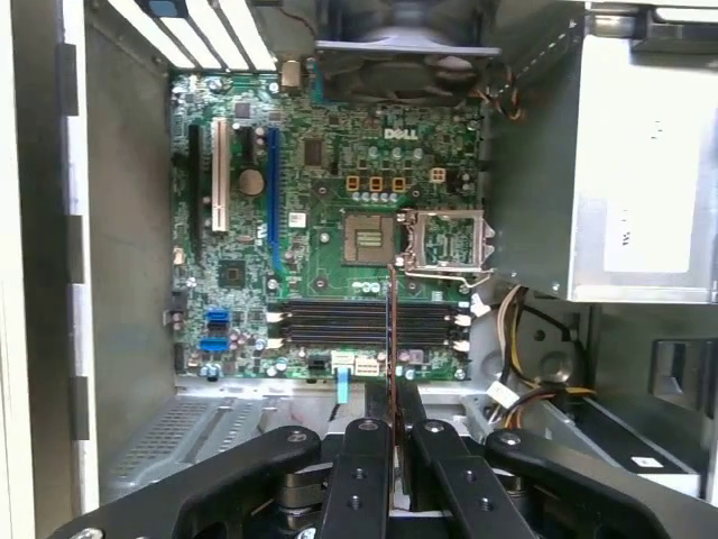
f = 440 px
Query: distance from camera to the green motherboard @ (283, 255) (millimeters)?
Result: 361
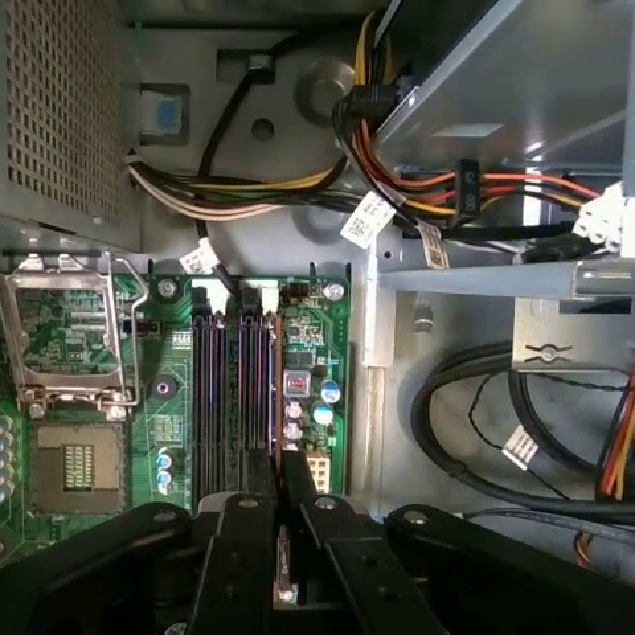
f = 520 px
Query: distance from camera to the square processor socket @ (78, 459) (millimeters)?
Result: 232
